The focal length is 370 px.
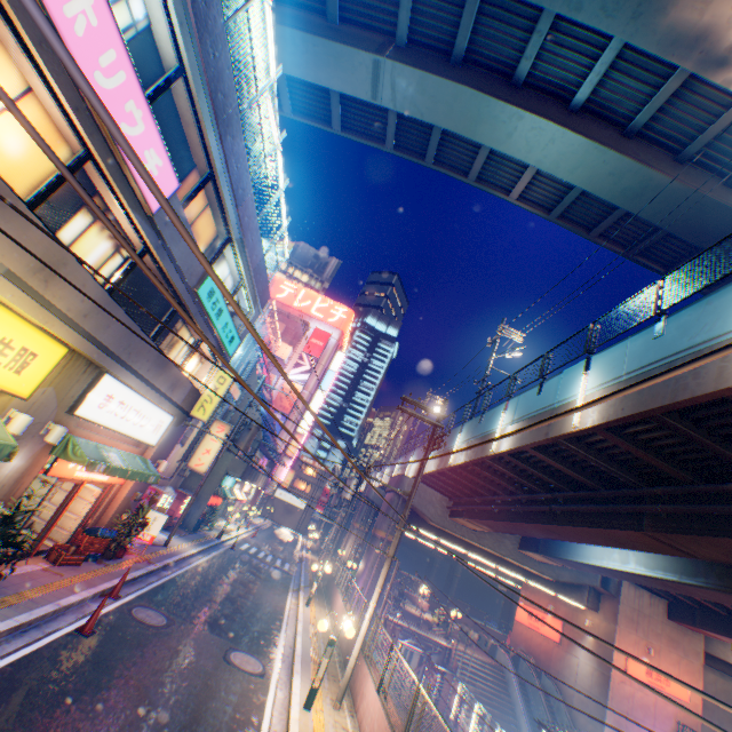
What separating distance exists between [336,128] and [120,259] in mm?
18303

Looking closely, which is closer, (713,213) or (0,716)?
(0,716)

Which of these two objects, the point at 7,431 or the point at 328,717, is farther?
the point at 328,717

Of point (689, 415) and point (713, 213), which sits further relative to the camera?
point (713, 213)

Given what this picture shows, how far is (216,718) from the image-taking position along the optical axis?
7.96 metres

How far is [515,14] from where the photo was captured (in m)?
15.0

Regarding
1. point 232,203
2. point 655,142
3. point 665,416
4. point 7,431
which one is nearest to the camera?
point 7,431

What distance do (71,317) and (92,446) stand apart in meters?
4.42

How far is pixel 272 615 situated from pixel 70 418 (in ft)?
40.1

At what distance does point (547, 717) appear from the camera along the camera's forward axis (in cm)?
2408

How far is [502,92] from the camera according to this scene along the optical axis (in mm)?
16734

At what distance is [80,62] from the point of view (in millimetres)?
5754

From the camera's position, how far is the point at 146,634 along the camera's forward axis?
32.7ft

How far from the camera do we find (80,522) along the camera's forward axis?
12773 mm

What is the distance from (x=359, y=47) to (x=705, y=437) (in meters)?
20.4

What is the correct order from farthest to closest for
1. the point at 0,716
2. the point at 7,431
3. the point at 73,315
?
the point at 73,315 → the point at 7,431 → the point at 0,716

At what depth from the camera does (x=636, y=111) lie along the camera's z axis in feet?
52.9

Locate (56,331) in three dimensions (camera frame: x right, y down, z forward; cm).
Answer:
(-650, -73, 769)

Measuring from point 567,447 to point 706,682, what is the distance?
3240cm

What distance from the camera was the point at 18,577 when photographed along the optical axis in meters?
9.37

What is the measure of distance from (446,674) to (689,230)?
31.7 meters

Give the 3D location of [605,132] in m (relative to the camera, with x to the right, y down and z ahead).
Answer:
(10.98, -10.71, 16.77)

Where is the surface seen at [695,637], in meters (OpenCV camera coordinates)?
(23.09, 19.01, 25.61)
